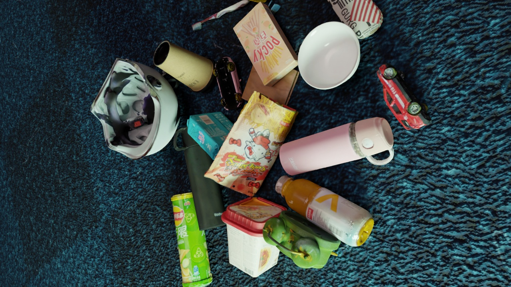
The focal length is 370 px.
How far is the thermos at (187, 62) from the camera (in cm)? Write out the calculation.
Edges: (156, 47), (210, 83)
Real size across the view ≈ 15.2 cm
Size in the image = √((210 − 156)² + (83 − 47)²) = 65 px
Depth = focal length × real size ÷ size in the image = 370 × 15.2 ÷ 65 = 86.5 cm
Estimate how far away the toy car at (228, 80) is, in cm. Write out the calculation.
Edges: (222, 57), (235, 109)
Real size across the view ≈ 12.3 cm
Size in the image = √((235 − 222)² + (109 − 57)²) = 54 px
Depth = focal length × real size ÷ size in the image = 370 × 12.3 ÷ 54 = 84.3 cm
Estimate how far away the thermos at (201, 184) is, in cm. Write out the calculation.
Edges: (185, 127), (216, 227)
Real size across the view ≈ 24.4 cm
Size in the image = √((216 − 185)² + (227 − 127)²) = 105 px
Depth = focal length × real size ÷ size in the image = 370 × 24.4 ÷ 105 = 86.0 cm
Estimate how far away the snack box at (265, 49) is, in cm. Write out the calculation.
Edges: (248, 12), (284, 76)
Real size across the view ≈ 15.1 cm
Size in the image = √((284 − 248)² + (76 − 12)²) = 73 px
Depth = focal length × real size ÷ size in the image = 370 × 15.1 ÷ 73 = 76.5 cm
